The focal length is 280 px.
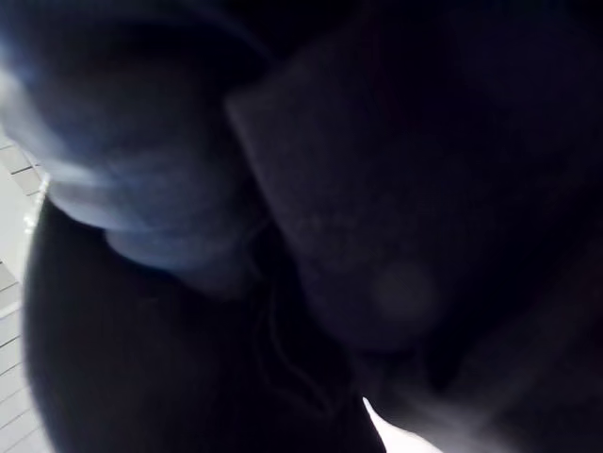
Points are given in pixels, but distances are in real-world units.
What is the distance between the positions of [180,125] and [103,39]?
16 mm

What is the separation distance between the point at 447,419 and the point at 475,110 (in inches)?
2.83

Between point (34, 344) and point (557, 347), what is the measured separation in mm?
118

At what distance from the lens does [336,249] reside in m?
0.065

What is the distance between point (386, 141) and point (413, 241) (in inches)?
0.88

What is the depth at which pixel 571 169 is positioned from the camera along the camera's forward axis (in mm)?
61

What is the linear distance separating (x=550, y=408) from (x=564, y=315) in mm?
21

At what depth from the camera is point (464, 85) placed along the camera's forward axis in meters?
0.053

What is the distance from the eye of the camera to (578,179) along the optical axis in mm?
61

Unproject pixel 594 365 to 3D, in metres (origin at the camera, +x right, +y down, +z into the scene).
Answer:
(0.062, 0.027, 0.057)

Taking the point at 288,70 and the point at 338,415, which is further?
the point at 338,415

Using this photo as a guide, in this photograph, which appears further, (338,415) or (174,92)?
(338,415)

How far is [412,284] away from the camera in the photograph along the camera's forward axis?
6.6 centimetres

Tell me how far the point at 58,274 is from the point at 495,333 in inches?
4.18

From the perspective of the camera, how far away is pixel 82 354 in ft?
0.217

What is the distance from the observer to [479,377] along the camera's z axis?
0.217 ft

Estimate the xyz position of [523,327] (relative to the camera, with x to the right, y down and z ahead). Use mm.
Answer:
(52, 21, 65)

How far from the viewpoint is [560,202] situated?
0.204 ft

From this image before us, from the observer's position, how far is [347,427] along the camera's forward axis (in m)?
0.078

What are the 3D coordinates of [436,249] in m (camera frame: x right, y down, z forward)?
(0.032, 0.003, 0.064)
